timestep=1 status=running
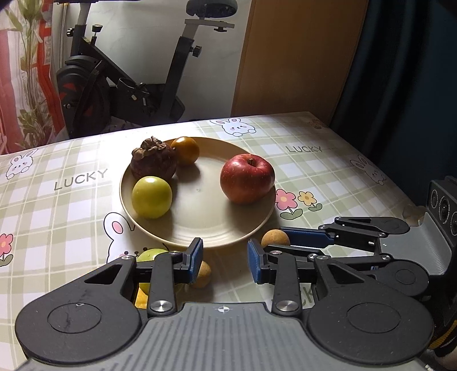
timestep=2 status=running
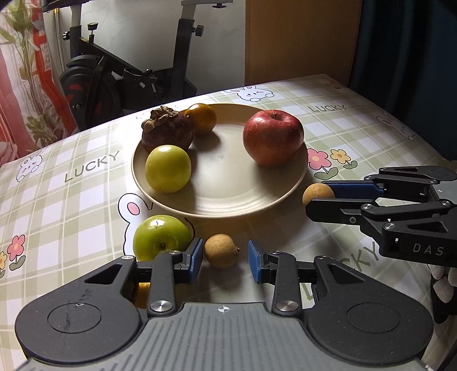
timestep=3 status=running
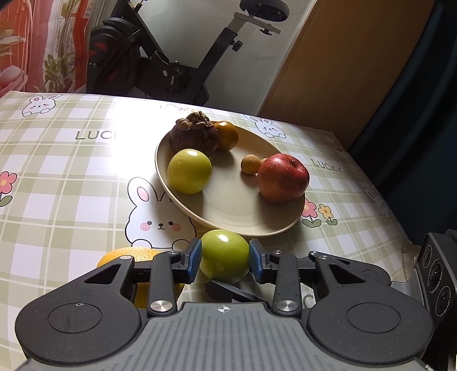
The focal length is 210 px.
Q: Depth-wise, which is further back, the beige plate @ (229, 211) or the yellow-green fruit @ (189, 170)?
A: the beige plate
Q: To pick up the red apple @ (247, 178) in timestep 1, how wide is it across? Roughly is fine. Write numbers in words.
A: six centimetres
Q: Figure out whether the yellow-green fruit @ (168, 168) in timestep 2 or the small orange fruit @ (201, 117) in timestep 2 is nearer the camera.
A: the yellow-green fruit
